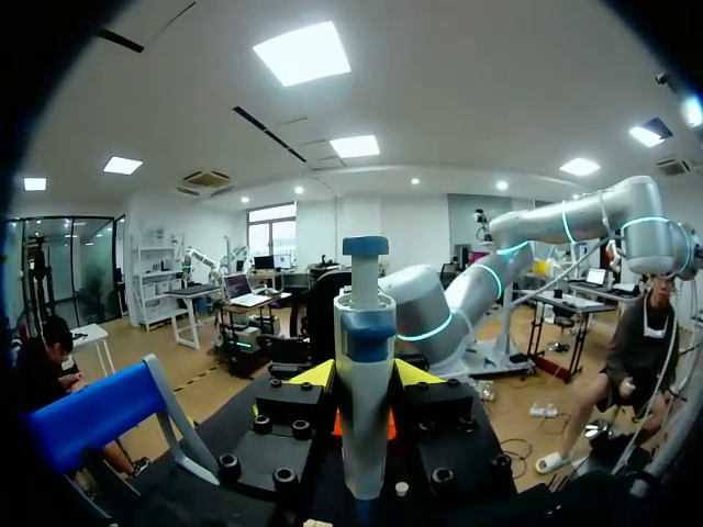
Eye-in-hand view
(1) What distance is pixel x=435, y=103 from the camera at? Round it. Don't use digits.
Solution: one hundred seventy-seven centimetres
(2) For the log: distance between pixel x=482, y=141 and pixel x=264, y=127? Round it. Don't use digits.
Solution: two hundred seventy-two centimetres
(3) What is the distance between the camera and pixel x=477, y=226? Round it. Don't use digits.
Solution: four hundred ninety-three centimetres
